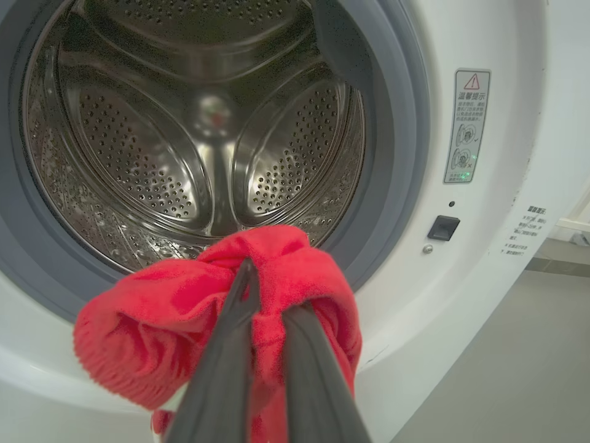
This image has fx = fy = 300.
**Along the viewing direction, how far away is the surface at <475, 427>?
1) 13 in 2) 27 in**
2)

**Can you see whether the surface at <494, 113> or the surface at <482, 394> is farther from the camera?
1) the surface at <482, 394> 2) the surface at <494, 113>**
1)

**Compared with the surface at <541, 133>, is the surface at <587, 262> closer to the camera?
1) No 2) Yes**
1)

